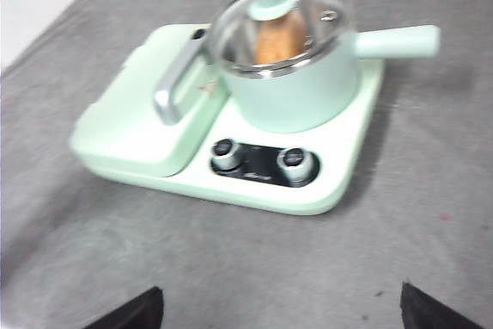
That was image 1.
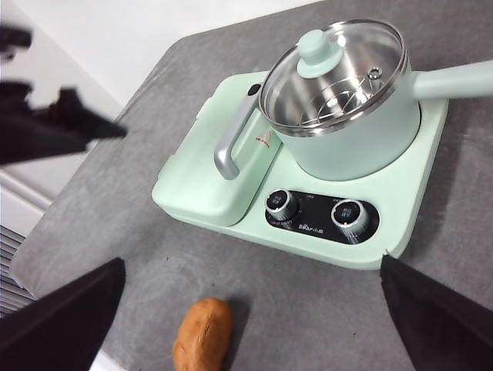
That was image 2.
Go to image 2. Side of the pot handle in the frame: right.
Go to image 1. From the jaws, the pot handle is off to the right as seen in the photo.
